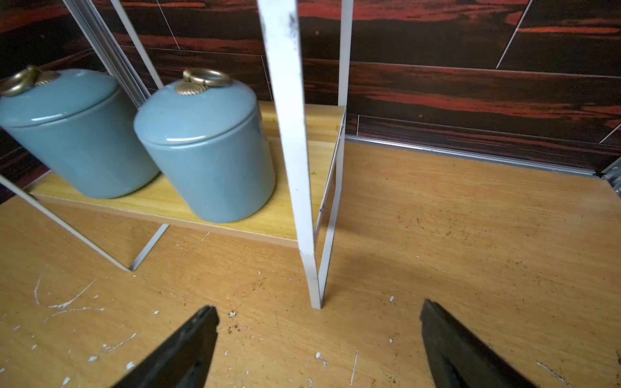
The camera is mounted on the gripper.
the point at (444, 354) distance to camera - 7.7 cm.
estimated depth of the point at (569, 251) - 31.5 cm.
farther from viewpoint the point at (251, 299) vs the point at (315, 223) - The point at (251, 299).
the point at (251, 299) ↔ the point at (444, 354) distance - 26.6 cm.
range the point at (363, 112) to the point at (315, 223) - 39.6 cm.
the point at (121, 200) vs the point at (219, 66) nearer - The point at (121, 200).
depth reading for the point at (363, 112) - 49.8 cm.
